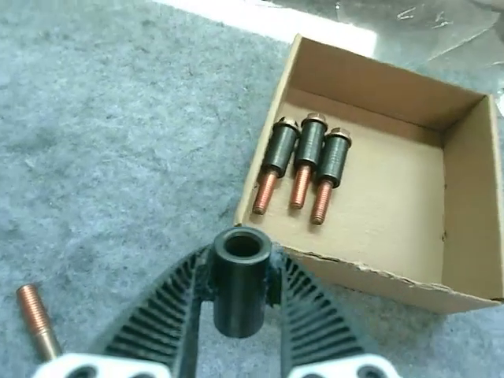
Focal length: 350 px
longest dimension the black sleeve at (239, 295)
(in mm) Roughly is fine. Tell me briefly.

Looks like 39 mm.

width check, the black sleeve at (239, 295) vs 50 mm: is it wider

no

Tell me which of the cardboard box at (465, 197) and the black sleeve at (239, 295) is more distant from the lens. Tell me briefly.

That would be the cardboard box.

